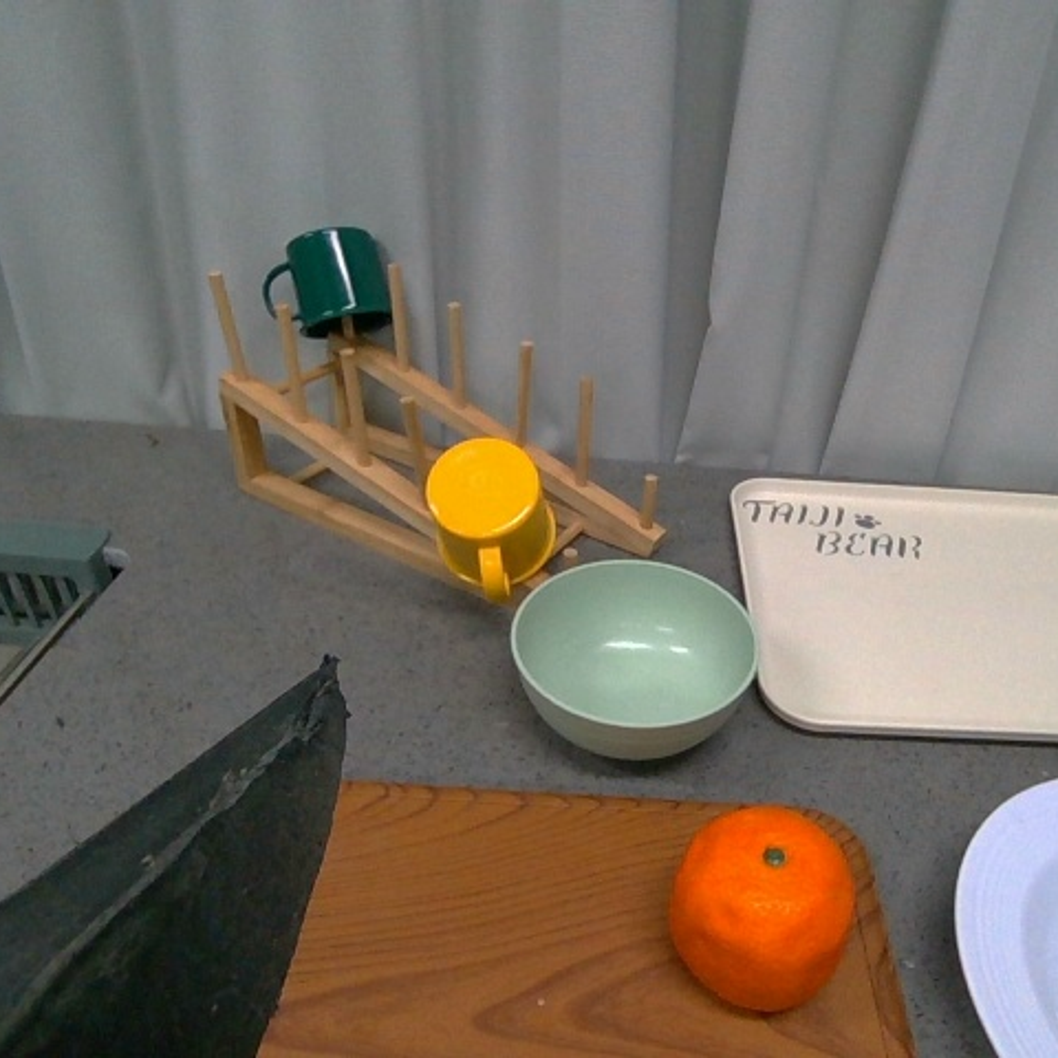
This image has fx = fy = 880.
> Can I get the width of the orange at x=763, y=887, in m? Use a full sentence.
The orange at x=763, y=887 is approximately 0.071 m in width.
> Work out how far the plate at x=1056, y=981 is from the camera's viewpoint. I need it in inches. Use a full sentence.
In camera coordinates, the plate at x=1056, y=981 has a depth of 15.0 in.
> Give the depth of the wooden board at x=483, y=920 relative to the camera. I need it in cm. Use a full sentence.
From where the picture was taken, the wooden board at x=483, y=920 is about 38.5 cm away.
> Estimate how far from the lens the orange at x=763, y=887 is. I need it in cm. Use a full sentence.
From the lens, the orange at x=763, y=887 is about 33.2 cm away.
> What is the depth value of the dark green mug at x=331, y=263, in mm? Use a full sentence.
The dark green mug at x=331, y=263 sits 654 mm from the camera.
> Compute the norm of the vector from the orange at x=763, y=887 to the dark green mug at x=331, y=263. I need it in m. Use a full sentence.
Between the orange at x=763, y=887 and the dark green mug at x=331, y=263, the distance is 0.540 m.
